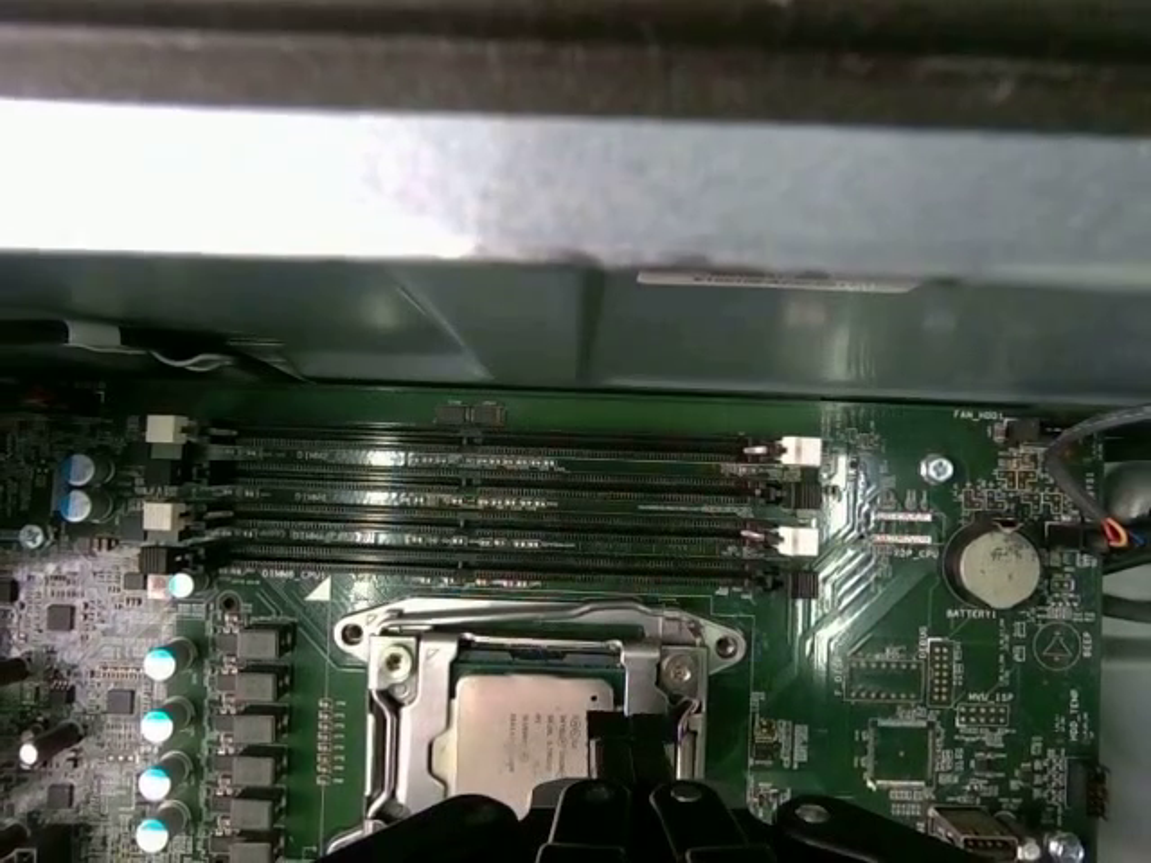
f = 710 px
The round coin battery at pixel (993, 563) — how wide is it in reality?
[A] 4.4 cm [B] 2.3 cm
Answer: [B]
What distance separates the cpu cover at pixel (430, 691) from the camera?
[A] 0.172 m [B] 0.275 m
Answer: [A]
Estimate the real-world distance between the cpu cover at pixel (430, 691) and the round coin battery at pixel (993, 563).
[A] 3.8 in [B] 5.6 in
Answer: [B]
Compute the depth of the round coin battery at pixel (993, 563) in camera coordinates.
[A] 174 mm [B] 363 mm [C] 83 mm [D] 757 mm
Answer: [A]
